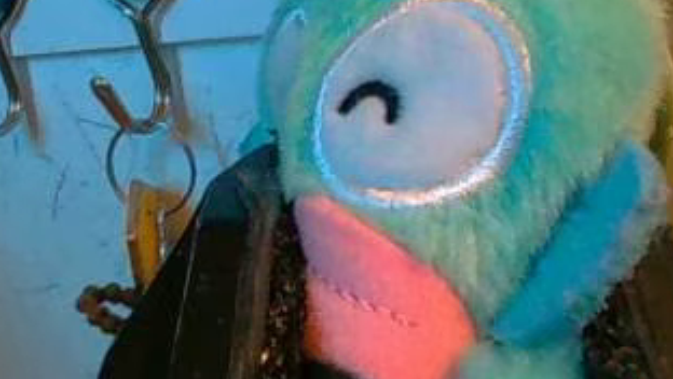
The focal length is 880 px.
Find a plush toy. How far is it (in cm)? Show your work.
Pixel: (467, 65)
Opposite edges: (294, 207), (661, 207)
Size in the image = 661 - 294 = 367 px
Actual size: about 3.1 cm
Depth = focal length * actual size / size in the image = 880 * 3.1 / 367 = 7.4 cm
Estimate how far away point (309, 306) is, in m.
0.077
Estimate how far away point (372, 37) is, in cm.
8.5
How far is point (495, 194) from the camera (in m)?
0.072
